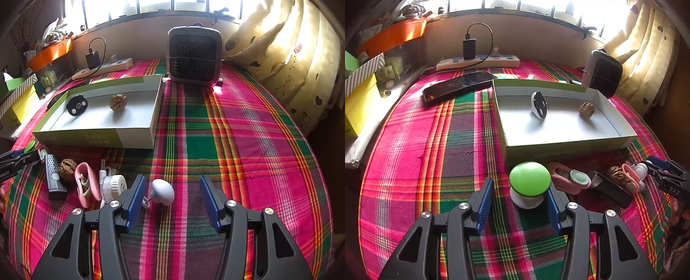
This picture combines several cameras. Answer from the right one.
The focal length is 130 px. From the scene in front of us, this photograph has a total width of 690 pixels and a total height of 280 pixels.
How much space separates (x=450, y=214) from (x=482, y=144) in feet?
0.329

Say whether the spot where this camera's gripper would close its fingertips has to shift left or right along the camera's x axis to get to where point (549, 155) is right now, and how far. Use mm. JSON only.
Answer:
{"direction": "right", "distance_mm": 35}

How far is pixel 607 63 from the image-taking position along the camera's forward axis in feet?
0.767

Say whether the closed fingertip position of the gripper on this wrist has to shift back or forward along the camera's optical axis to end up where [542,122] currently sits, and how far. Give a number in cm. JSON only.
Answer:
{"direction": "forward", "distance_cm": 6.4}

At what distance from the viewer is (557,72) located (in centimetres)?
39.6

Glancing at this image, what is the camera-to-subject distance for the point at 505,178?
0.438ft

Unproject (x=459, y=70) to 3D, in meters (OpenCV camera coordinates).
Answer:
(-0.171, -0.219, 0.313)

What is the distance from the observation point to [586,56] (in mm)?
468

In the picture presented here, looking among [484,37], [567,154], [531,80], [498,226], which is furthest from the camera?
[484,37]

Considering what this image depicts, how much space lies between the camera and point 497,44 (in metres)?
0.408

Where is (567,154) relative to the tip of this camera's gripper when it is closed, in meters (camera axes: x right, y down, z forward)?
(0.059, -0.025, 0.020)

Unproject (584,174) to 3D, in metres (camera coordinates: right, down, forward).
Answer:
(0.066, 0.029, 0.120)

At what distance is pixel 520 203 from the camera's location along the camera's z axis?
107mm

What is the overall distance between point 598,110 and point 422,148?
0.339 metres

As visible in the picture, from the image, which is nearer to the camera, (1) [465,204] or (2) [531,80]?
(1) [465,204]

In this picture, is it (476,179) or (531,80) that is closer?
(476,179)

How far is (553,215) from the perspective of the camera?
7.8 cm

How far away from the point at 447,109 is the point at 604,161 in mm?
260

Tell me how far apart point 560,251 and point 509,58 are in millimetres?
444

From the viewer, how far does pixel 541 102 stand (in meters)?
0.192

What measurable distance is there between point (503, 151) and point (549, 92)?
6.79 inches

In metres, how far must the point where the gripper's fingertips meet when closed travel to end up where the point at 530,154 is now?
0.030

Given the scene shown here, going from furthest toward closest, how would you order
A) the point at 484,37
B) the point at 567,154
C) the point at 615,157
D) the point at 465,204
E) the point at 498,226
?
1. the point at 484,37
2. the point at 615,157
3. the point at 567,154
4. the point at 498,226
5. the point at 465,204

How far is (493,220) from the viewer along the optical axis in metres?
0.105

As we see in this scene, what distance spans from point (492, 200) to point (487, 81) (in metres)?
0.230

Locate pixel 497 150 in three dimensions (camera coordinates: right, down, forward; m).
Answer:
(-0.024, 0.005, 0.154)

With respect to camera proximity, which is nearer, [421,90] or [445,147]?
[445,147]
